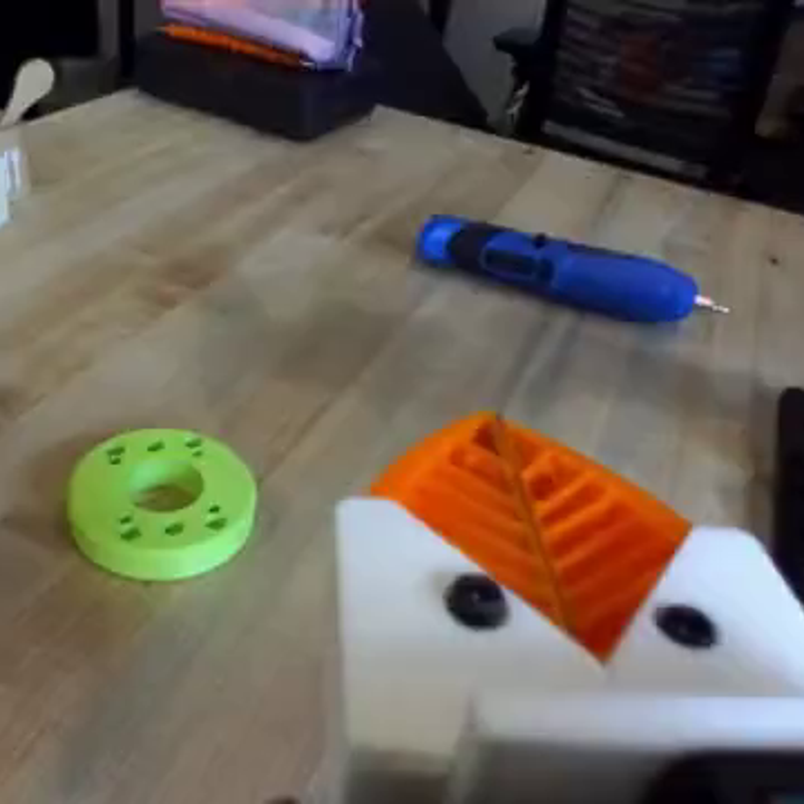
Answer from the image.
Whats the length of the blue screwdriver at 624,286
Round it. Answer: 0.25 metres
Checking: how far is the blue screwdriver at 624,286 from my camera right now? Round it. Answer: 0.59 metres
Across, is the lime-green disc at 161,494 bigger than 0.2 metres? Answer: no
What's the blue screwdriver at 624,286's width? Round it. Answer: 0.04 metres
